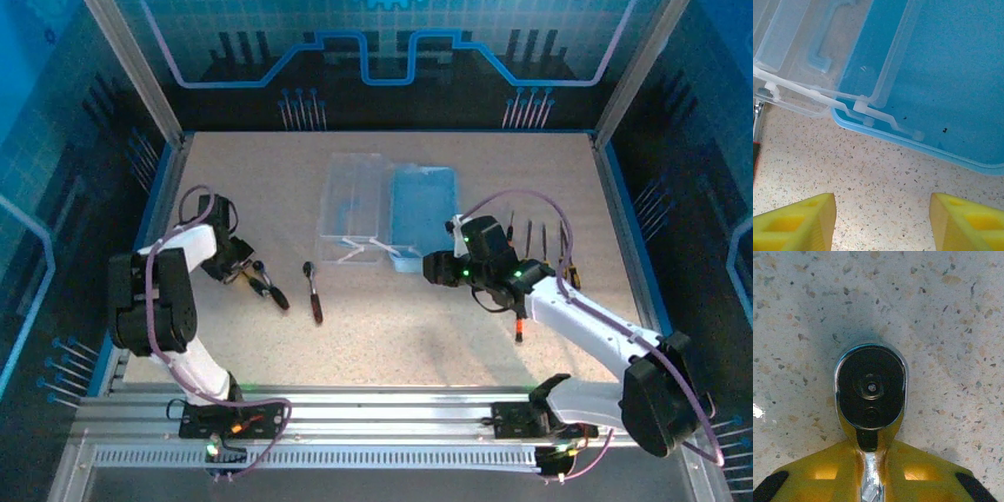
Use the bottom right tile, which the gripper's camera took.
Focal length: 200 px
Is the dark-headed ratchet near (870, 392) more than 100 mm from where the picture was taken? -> no
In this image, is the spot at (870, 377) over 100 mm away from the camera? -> no
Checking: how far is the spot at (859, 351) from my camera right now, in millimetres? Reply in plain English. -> The depth at the spot at (859, 351) is 73 mm.
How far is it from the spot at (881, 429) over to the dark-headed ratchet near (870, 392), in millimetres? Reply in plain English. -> The distance of the spot at (881, 429) from the dark-headed ratchet near (870, 392) is about 15 mm.
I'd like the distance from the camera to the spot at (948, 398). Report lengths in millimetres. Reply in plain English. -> The depth of the spot at (948, 398) is 96 mm.
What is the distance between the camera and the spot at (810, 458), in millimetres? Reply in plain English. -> The estimated depth of the spot at (810, 458) from the camera is 71 mm.
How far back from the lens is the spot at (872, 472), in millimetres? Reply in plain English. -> The spot at (872, 472) has a depth from the camera of 84 mm.
